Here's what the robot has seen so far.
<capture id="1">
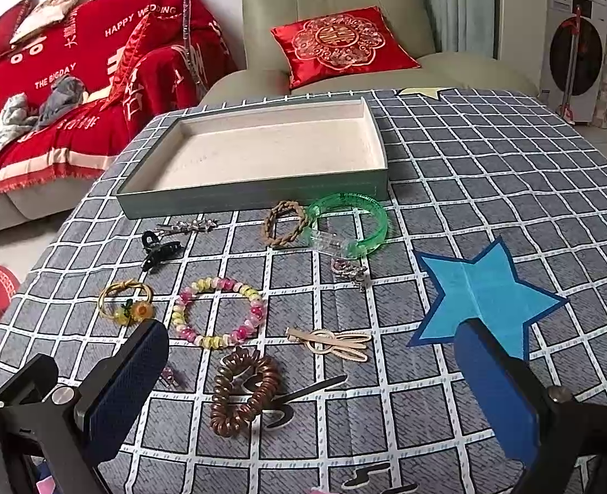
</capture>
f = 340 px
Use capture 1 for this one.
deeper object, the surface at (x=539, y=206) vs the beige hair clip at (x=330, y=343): The surface at (x=539, y=206).
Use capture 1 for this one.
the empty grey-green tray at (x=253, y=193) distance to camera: 32.2 centimetres.
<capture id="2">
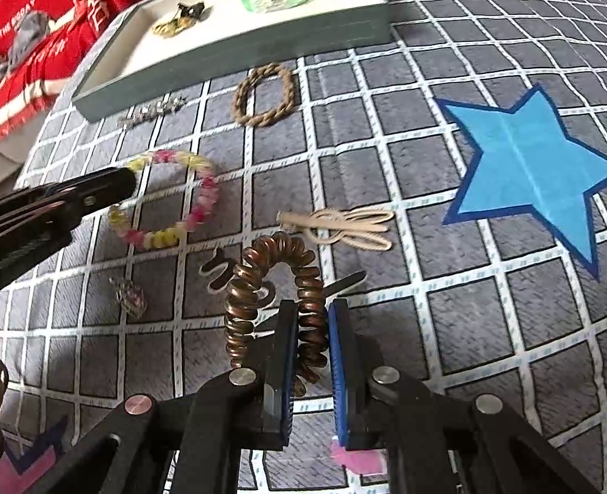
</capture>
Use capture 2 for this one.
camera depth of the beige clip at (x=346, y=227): 16.2 centimetres.
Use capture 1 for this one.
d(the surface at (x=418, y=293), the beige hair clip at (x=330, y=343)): 7.6 centimetres.
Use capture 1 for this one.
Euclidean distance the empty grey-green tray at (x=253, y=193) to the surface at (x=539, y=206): 29.3 centimetres.
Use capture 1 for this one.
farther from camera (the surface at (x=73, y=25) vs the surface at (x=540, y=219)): The surface at (x=73, y=25).
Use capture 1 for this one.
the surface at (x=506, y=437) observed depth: 6.6 centimetres.
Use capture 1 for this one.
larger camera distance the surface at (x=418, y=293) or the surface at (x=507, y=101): The surface at (x=507, y=101).
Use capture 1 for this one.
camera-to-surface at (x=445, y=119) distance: 44.8 centimetres.
